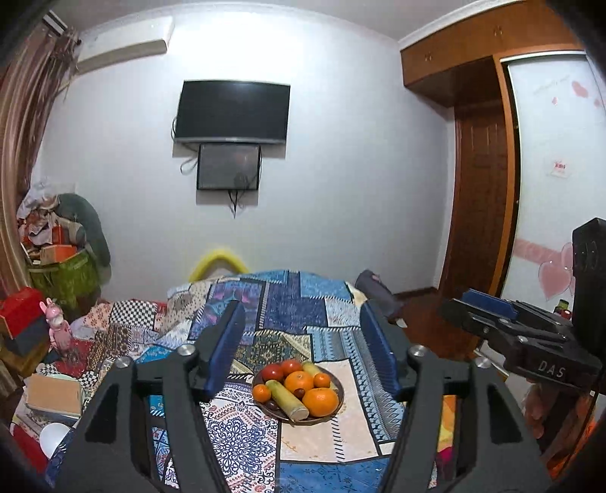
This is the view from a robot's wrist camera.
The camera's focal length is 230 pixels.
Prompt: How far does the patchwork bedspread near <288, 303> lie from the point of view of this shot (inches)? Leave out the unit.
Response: 30.1

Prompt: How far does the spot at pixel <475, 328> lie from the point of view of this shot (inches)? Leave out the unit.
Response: 4.7

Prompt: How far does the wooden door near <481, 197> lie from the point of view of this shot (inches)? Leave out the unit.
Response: 65.2

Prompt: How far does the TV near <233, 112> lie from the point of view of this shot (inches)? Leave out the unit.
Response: 49.7

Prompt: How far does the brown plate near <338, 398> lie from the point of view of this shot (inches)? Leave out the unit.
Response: 14.7

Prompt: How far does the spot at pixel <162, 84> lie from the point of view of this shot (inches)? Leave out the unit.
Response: 43.4

